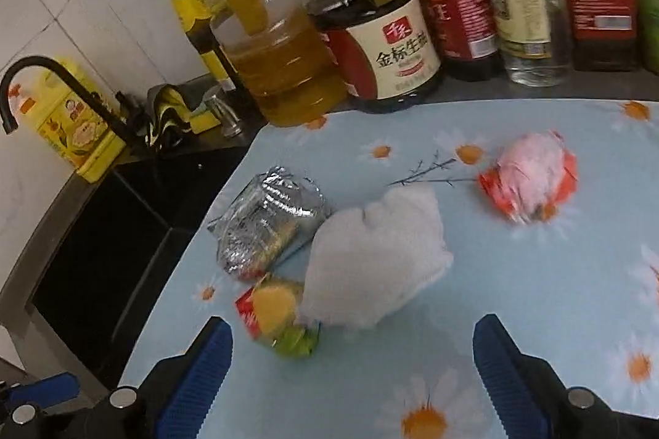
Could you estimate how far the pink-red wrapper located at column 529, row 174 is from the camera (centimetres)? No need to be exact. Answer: 19 centimetres
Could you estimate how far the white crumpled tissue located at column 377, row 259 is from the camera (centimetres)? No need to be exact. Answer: 21 centimetres
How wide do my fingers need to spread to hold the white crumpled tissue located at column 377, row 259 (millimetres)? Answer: 92 millimetres
